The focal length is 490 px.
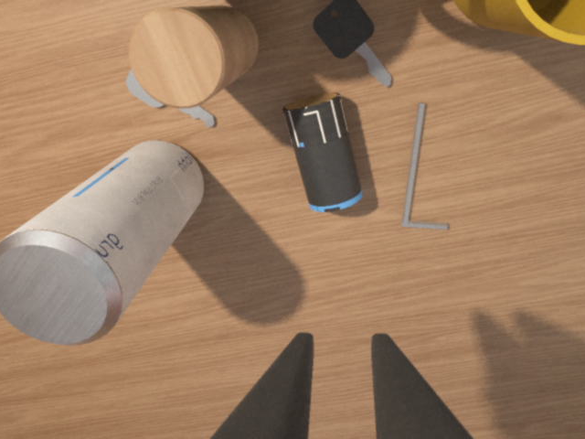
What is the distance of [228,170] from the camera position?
1.012 ft

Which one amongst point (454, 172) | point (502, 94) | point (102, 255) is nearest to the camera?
point (102, 255)

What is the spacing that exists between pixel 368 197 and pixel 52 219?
0.593 ft

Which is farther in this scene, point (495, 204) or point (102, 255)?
point (495, 204)

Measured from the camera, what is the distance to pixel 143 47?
0.643 ft

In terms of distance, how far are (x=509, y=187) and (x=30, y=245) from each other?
25.8 cm

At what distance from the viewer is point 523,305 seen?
32.9cm

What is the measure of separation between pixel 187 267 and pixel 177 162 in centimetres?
8.7

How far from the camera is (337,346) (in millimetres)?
357

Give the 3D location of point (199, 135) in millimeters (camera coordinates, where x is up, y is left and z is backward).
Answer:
(51, 56, -301)

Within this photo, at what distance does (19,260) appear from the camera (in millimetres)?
187

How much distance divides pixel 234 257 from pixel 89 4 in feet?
0.563

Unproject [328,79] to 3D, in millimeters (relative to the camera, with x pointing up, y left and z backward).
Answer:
(81, -21, -279)

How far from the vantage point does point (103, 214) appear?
8.16 inches

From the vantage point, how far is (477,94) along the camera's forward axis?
274 mm

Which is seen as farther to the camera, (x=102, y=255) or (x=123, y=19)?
(x=123, y=19)

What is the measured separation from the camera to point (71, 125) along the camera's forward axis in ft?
1.004
